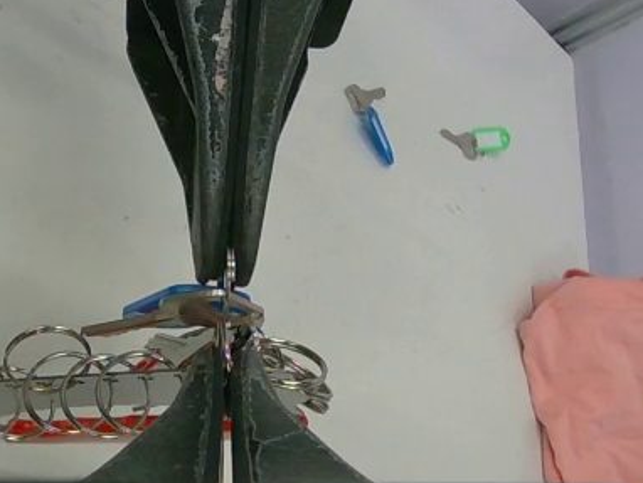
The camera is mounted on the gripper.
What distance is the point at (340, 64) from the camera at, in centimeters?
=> I'd say 52.1 cm.
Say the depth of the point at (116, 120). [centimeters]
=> Depth: 35.8 cm.
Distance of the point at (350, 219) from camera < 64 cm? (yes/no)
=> yes
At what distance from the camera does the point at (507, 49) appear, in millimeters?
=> About 747 mm.
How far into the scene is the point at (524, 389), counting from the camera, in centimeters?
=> I'd estimate 58.5 cm.
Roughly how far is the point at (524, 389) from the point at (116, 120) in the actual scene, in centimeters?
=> About 41.6 cm apart.
